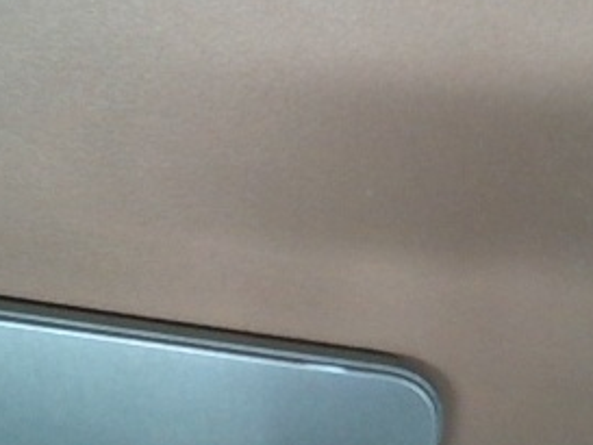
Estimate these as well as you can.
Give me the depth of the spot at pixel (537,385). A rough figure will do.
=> Maybe 0.15 m.
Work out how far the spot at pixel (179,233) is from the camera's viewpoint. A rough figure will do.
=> Estimated at 0.16 m.
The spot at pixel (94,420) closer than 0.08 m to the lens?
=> No
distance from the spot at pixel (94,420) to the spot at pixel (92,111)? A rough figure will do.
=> Roughly 0.06 m.
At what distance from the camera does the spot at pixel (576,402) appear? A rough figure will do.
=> Estimated at 0.15 m.
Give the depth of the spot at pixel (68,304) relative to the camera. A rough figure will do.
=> That's 0.17 m.
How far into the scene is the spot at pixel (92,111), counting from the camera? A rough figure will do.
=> 0.15 m, roughly.
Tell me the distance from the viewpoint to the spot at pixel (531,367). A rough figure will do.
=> About 0.15 m.
